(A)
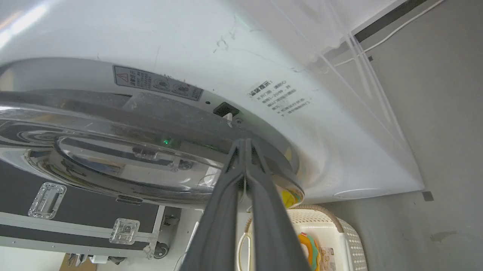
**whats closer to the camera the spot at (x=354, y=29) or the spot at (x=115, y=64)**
The spot at (x=115, y=64).

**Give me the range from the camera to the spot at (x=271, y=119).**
Approximately 17.4 centimetres.

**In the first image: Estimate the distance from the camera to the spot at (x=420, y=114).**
Approximately 45.0 centimetres.

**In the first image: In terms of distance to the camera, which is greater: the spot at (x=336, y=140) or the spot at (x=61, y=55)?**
The spot at (x=336, y=140).

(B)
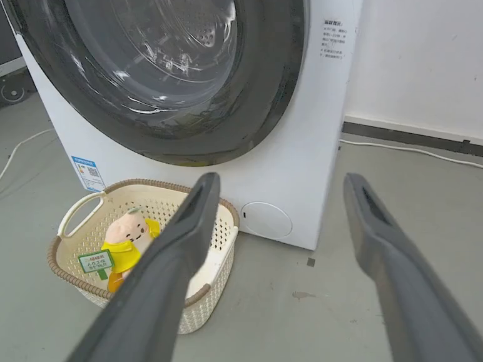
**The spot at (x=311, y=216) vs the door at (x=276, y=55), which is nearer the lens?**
The door at (x=276, y=55).

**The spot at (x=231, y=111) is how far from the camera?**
Approximately 45.8 centimetres.

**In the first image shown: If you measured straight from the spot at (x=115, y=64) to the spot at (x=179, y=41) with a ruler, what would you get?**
Approximately 5.3 centimetres.

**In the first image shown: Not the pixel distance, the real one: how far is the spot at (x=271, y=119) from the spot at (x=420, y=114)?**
Approximately 50.8 centimetres.

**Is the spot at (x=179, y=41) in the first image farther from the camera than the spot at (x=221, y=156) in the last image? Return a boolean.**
False

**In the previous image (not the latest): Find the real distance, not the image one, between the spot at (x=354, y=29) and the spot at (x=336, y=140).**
Approximately 61.2 centimetres.

